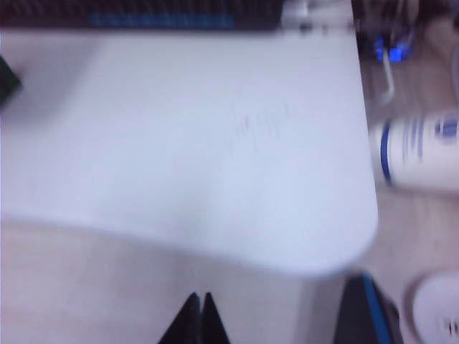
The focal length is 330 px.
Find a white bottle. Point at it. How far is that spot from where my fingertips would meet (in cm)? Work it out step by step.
Where the fingertips would meet: at (203, 297), depth: about 9.6 cm
White bottle: at (419, 149), depth: about 24.3 cm
Ahead = object depth - fingertip depth = 24.3 - 9.6 = 14.7 cm
Right of the fingertips: about 14.7 cm
Down from the fingertips: about -5.3 cm
Total distance = sqrt(ahead^2 + right^2 + down^2) = sqrt(14.7^2 + 14.7^2 + (-5.3)^2) = 21.5 cm
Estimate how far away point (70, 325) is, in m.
0.244
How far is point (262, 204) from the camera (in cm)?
23.2
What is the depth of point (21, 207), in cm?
25.3
